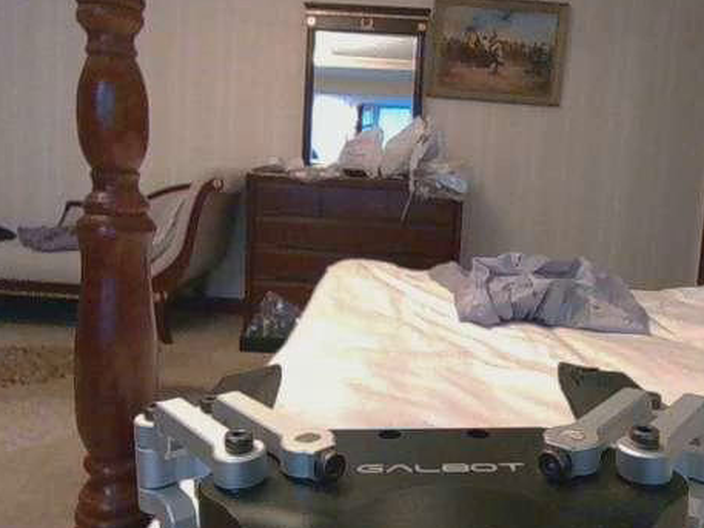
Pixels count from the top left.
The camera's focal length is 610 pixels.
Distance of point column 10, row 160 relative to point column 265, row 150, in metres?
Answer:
1.50 meters
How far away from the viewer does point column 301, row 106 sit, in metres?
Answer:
3.50 meters
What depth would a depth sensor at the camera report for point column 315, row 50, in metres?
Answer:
3.42 meters
